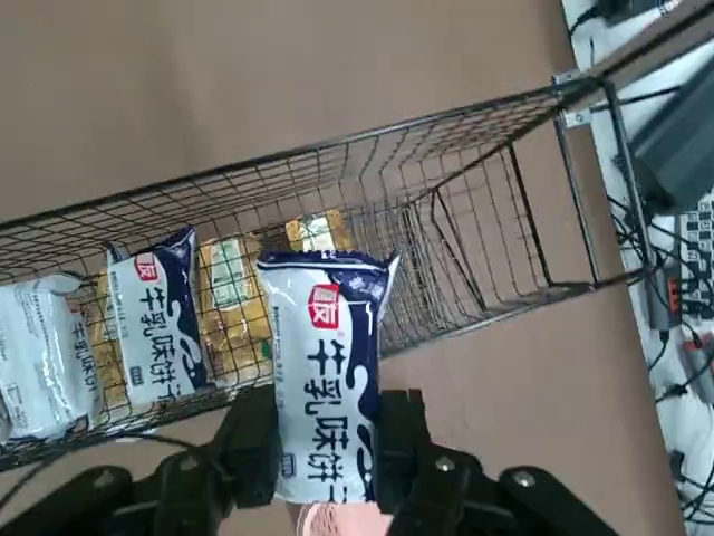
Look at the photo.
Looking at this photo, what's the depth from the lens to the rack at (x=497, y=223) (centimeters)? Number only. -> 63.3
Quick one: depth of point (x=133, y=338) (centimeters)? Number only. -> 22.8
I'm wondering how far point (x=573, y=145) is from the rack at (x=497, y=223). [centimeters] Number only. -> 16.7
